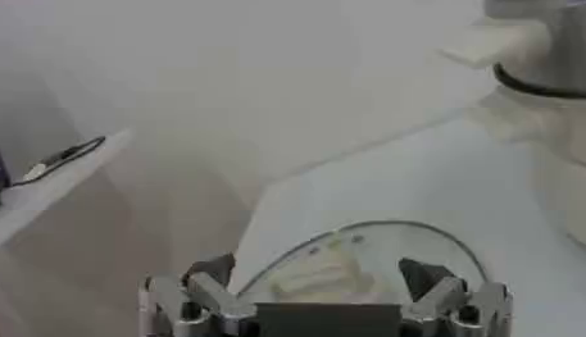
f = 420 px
Query: Measure pixel (176, 147) to pixel (150, 222), straight line. Answer in centimeters. A rough figure will do.
Result: 19 cm
Query: How far away from the viewer does pixel (150, 222) sit in centimeters? A rough figure will do.
Result: 90 cm
Query: I want to know how far pixel (381, 92) is from the camera. Answer in centimeters. A rough figure will do.
Result: 69 cm
Query: Tell me the distance between the camera and pixel (353, 172). Answer in centimeters. A rough figure will do.
Result: 67 cm
Query: Hey, which is nearer the camera, pixel (377, 213) or pixel (318, 0)?
Result: pixel (377, 213)
Query: Depth reading at pixel (176, 147) in centimeters? A rough figure will do.
Result: 81 cm
